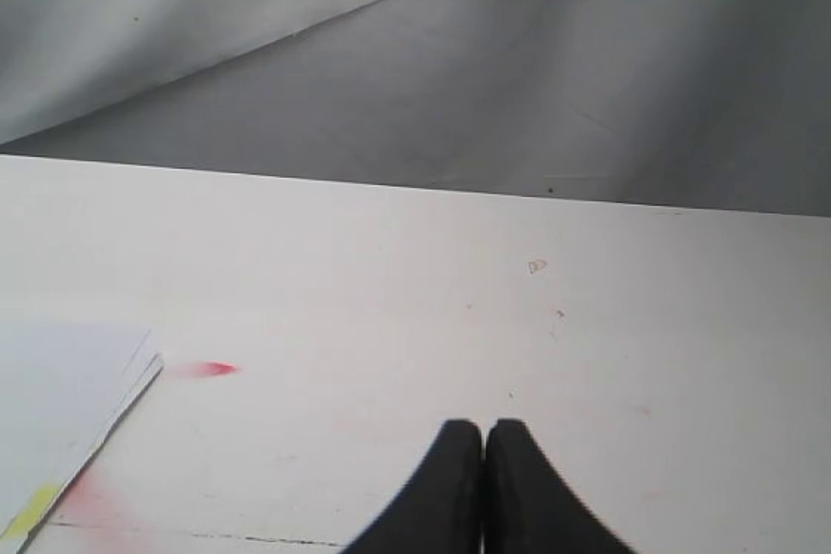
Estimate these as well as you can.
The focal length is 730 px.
how far forward along the gripper's axis is the paper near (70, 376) relative to the finger tips
(Unit: centimeters)
About 27.5 centimetres.

How far left or right of the fingertips is the paper? (Unit: centimeters)
22.4 centimetres to the left.

